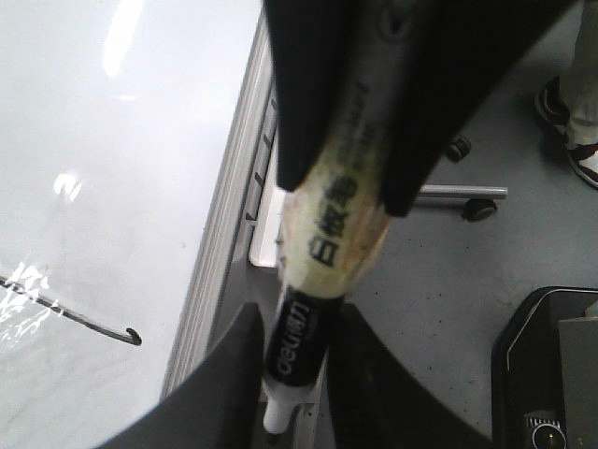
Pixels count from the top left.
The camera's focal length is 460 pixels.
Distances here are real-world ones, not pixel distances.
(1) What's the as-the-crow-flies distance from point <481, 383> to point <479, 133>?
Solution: Best guess: 22.6 in.
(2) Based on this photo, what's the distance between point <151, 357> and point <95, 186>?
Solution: About 3.6 in, straight-line.
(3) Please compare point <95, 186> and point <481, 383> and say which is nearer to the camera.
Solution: Point <95, 186> is closer to the camera.
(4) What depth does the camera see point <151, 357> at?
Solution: Looks like 9.1 in.
